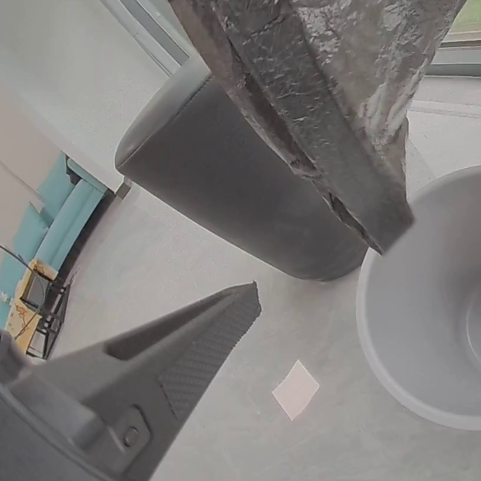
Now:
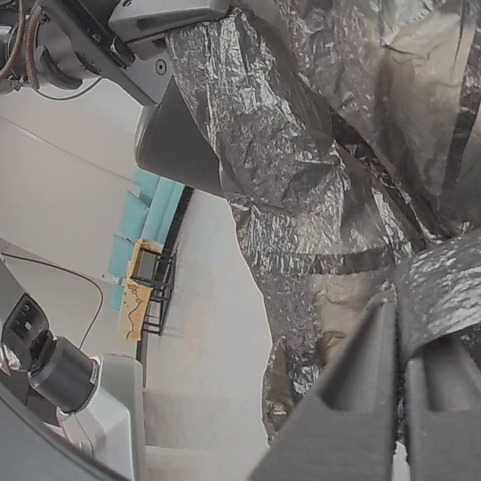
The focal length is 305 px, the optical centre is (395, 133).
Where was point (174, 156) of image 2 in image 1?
[164, 166]
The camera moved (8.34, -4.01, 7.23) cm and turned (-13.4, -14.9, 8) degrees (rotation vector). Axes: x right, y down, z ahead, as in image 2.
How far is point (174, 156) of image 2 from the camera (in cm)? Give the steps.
In image 1: (164, 166)
Lens distortion: too large to triangulate
Depth ≈ 34.3 cm
